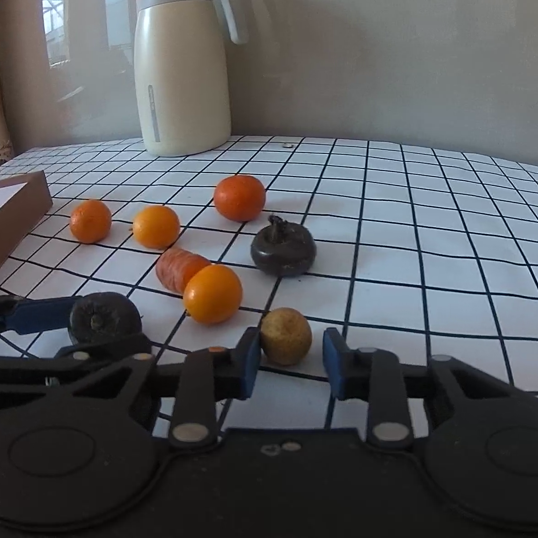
**If something moved straight from the lens to each object at the same pace, which trip, to the dark fruit seen at 283,250 or the tan round fruit seen at 286,336, would be slower? Return JSON.**
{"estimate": "the dark fruit"}

**If you crop this photo from the bottom edge upward, is the tan round fruit seen at 286,336 the last of the two to be cut away, compared with the dark fruit seen at 283,250? Return JSON.**
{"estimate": "no"}

